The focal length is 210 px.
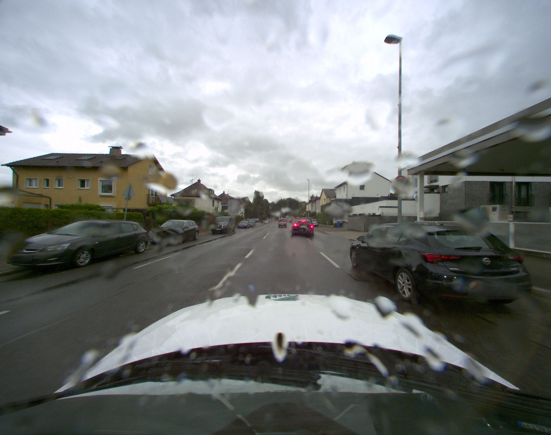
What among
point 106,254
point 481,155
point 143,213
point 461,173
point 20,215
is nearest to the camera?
point 106,254

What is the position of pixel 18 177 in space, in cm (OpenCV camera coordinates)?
(-2843, -417, 2246)

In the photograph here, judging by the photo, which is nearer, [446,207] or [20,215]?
[20,215]

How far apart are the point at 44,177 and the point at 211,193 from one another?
95.1 ft

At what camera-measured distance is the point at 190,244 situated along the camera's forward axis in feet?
42.4

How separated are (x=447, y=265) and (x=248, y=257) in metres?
6.44

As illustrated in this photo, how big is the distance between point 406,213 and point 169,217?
2356 cm

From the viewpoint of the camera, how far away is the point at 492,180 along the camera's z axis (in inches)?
743

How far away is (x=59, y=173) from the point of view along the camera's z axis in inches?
880

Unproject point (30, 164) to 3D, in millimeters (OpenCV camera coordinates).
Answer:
(-26853, -5533, 22242)

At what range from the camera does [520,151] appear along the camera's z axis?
9.99 m

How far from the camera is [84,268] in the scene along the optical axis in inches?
262

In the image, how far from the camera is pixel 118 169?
21.9m

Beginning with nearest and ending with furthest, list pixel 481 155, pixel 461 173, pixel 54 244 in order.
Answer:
pixel 54 244, pixel 481 155, pixel 461 173

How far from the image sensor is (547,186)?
18.8m

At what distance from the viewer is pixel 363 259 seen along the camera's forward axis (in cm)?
559

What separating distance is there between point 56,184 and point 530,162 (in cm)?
4001

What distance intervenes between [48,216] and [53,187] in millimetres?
19280

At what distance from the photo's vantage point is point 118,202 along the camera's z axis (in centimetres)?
2223

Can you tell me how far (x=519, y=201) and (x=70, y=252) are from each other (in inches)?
1240

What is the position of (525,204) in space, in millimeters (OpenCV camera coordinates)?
(22691, -1054, 18999)

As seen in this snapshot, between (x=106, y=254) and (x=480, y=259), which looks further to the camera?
(x=106, y=254)

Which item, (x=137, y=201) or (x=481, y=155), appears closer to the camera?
(x=481, y=155)
